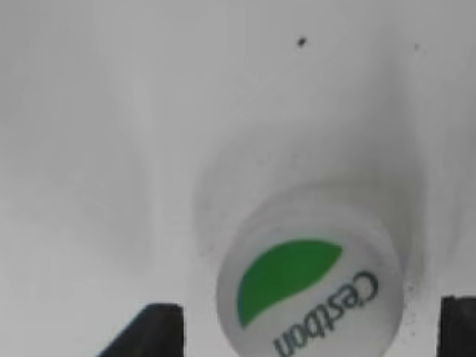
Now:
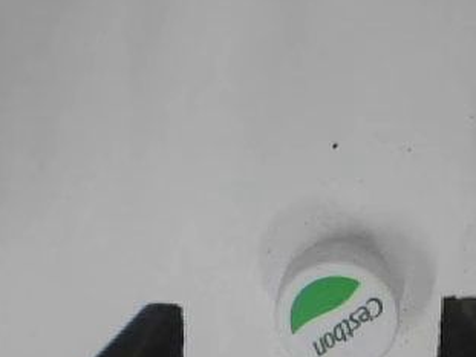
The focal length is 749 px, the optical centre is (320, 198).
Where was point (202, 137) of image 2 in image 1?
[101, 34]
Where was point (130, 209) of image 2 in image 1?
[2, 147]
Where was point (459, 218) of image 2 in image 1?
out of view
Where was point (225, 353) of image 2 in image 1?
out of view
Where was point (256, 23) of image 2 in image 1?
out of view
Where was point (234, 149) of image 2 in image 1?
[150, 52]
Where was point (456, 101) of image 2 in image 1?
out of view
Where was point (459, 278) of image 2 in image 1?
out of view
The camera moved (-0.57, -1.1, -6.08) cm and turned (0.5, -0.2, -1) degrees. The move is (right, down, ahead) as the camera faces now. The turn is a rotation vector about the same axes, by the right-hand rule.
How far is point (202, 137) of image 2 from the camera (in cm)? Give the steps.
Same point in image 1: (101, 34)
Lens distortion: small
With the camera's turn undone = (101, 34) rotated by (-0.5, 0.2, 1) degrees = (107, 37)
Disparity in y = 37 - 137 = -100 px
Pixels from centre = 37 - 198 = -161 px
Depth = (focal length * move down - pixels from centre * move ahead) / disparity = (749 * (-1.1) - (-161) * (-6.08)) / (-100) = (-823.9 - 978.88) / (-100) = -1802.78 / (-100) = 18.0 cm
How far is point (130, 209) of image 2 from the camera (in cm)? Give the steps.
Same point in image 1: (2, 147)
Lens distortion: small
With the camera's turn undone = (2, 147) rotated by (-0.5, 0.2, 1) degrees = (6, 148)
Disparity in x = 6 - 130 = -124 px
Pixels from centre = 6 - 320 = -314 px
Depth = (focal length * move right - pixels from centre * move ahead) / disparity = (749 * (-0.57) - (-314) * (-6.08)) / (-124) = (-426.93 - 1909.12) / (-124) = -2336.05 / (-124) = 18.8 cm
